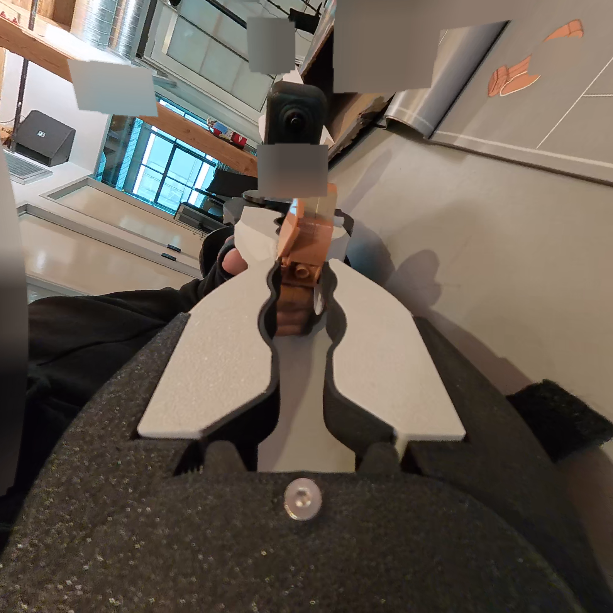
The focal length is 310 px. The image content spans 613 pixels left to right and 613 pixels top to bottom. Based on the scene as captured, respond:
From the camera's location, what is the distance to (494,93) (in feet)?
0.577

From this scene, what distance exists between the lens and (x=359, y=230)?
27.6cm

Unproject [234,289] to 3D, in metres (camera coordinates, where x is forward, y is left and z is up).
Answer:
(0.105, 0.025, 0.006)

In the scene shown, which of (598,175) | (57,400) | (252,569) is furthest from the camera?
(57,400)

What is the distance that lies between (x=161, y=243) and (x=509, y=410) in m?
3.913

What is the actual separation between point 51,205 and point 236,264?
3.810m

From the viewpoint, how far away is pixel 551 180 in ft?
0.440

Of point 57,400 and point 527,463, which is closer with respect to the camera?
point 527,463

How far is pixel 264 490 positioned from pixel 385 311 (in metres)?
0.062

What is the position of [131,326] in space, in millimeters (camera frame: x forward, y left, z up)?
(355, 201, -20)

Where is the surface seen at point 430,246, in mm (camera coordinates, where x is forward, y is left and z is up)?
(188, -75, 38)

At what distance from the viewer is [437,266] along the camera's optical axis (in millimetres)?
177

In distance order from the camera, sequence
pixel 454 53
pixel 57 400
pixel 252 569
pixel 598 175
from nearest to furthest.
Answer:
pixel 252 569
pixel 598 175
pixel 454 53
pixel 57 400

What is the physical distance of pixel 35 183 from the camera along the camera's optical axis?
3106 mm

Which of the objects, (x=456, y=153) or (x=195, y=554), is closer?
(x=195, y=554)

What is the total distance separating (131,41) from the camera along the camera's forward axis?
3.917 m

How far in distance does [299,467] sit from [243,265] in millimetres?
150

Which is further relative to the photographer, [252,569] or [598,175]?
[598,175]

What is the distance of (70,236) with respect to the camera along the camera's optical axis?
9.577ft

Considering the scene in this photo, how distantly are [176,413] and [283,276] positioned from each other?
7.8cm

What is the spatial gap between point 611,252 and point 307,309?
7.64 inches

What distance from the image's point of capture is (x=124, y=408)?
0.068m

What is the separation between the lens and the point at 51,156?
3.475 meters
